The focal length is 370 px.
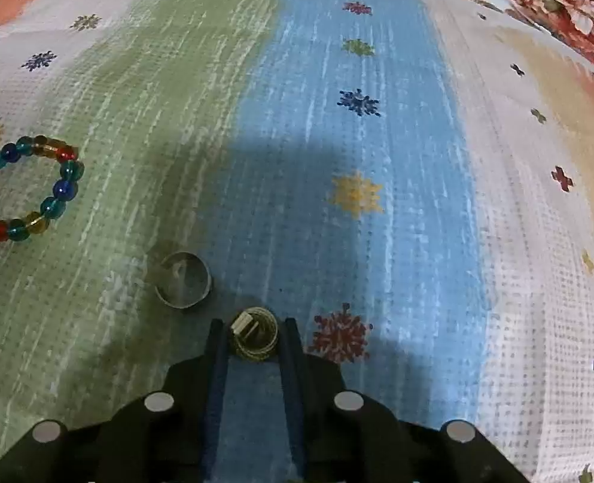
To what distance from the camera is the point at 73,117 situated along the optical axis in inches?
5.97

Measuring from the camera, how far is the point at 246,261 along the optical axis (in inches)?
5.21

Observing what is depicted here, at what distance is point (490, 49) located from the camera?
9.88 inches

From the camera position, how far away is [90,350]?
0.354 ft

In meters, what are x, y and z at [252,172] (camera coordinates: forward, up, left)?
(0.151, 0.029, 0.018)

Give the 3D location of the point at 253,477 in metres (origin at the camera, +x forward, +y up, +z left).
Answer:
(0.098, -0.074, 0.012)

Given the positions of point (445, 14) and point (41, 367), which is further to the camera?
point (445, 14)

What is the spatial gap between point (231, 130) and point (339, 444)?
0.445 ft

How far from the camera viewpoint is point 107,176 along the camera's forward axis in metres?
0.140

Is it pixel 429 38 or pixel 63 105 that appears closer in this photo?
pixel 63 105

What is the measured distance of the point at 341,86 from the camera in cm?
18.5

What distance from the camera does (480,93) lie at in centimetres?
21.0

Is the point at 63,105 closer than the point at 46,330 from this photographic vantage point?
No

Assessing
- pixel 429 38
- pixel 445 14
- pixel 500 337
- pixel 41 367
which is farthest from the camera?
pixel 445 14

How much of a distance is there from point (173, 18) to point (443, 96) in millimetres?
178

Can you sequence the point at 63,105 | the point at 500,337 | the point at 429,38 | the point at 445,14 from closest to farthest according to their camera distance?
1. the point at 500,337
2. the point at 63,105
3. the point at 429,38
4. the point at 445,14

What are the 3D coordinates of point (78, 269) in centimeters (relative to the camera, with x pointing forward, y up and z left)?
(12.0, -1.1, 8.2)

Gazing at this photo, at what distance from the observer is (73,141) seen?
145mm

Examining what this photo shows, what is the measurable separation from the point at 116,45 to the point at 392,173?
0.177 m

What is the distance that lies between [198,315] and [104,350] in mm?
36

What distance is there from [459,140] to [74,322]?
0.655 feet

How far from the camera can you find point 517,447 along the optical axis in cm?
11.0

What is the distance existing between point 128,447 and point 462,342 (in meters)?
0.119
